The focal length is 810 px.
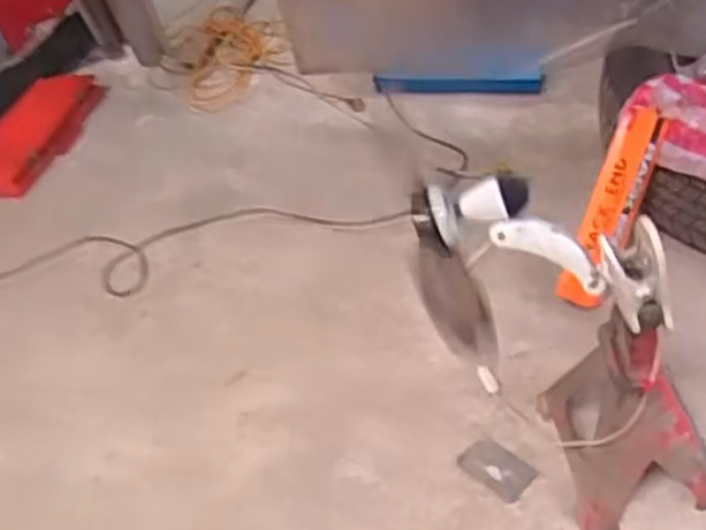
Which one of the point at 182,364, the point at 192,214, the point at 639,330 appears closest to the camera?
the point at 639,330

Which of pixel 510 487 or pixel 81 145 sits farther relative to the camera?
pixel 81 145

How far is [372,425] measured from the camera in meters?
1.37

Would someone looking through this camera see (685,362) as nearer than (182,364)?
Yes

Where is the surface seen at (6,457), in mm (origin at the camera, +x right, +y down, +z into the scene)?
(-592, 331, 1469)

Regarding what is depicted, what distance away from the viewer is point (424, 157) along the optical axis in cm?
180.6

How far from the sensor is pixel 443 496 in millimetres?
1264

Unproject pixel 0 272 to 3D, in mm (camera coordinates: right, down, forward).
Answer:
(-733, 14, 1775)

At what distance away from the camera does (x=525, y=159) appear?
1729 millimetres

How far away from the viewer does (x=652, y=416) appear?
1103 mm

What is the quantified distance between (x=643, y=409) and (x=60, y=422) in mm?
1012

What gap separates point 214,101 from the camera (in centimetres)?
213.7

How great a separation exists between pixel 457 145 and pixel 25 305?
969mm

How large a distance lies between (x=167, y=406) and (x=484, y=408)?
0.57 metres

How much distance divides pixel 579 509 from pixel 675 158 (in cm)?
60.6

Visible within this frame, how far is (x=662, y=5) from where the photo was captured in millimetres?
1502

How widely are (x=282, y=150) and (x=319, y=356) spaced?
2.232ft

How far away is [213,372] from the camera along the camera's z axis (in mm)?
1523

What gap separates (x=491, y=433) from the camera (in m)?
1.31

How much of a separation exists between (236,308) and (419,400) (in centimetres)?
44.5

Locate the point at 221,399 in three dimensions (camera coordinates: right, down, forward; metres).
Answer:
(-0.230, 0.238, 1.475)

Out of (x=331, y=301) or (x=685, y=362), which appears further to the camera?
(x=331, y=301)

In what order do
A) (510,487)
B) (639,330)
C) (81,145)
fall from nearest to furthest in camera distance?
(639,330), (510,487), (81,145)
